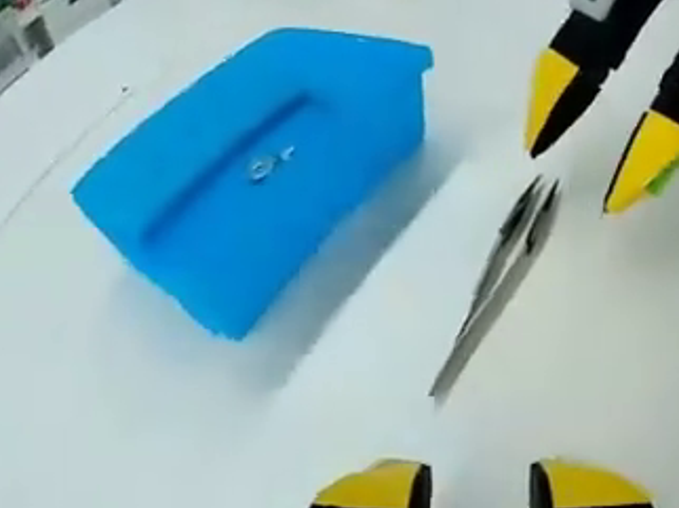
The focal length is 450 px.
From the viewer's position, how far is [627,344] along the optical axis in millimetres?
141

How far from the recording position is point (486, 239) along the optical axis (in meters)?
0.188

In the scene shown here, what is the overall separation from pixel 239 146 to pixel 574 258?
20.5 cm

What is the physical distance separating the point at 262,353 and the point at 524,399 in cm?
10.4

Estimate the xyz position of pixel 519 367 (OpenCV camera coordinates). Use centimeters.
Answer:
(6.4, 4.2, 14.9)

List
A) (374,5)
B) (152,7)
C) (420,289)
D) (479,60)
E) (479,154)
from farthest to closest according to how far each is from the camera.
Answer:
1. (152,7)
2. (374,5)
3. (479,60)
4. (479,154)
5. (420,289)

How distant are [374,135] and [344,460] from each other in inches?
5.54

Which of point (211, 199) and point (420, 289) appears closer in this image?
point (420, 289)

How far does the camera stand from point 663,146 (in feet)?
0.413

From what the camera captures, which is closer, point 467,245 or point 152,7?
point 467,245

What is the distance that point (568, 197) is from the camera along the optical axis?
0.193m

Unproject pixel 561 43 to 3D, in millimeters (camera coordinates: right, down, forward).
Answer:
(84, -88, 149)

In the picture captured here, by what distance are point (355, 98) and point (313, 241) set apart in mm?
108

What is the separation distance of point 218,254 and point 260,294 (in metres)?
0.036

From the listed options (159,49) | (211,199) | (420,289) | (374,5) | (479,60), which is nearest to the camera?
(420,289)

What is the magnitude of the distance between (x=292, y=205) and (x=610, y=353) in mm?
137

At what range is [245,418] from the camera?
16.4 cm

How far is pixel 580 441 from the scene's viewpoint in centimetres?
12.5

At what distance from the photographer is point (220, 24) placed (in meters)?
0.463

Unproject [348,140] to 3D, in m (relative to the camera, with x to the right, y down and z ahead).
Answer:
(0.003, -0.049, 0.190)

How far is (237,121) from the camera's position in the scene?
0.270 meters

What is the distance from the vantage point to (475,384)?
150 mm

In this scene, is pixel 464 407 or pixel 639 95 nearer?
pixel 464 407
